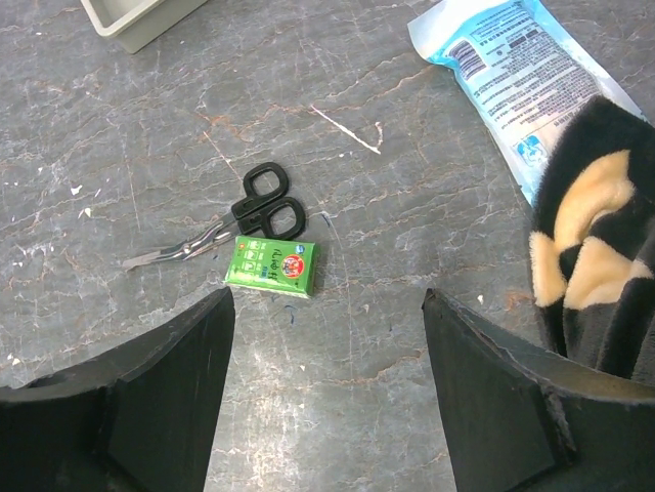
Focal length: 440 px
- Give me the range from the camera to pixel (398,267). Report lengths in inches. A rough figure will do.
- 12 inches.
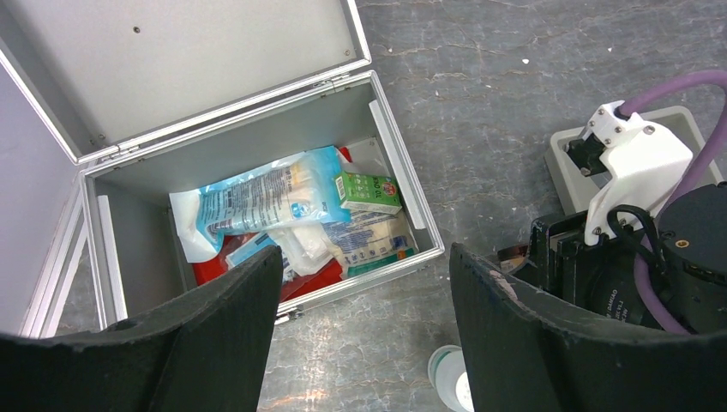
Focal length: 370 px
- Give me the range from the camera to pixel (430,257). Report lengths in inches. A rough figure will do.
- 10 inches.
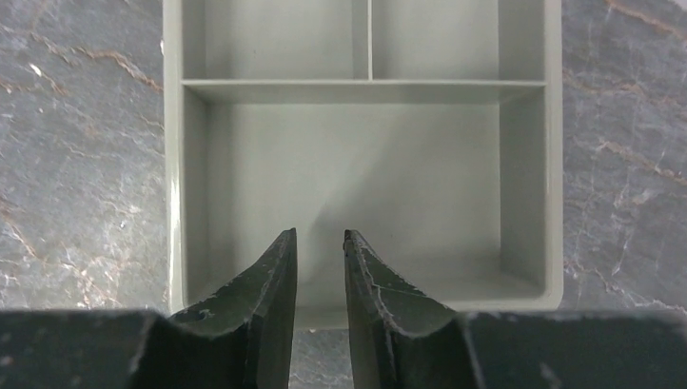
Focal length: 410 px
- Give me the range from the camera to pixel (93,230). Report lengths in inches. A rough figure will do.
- 7 inches.
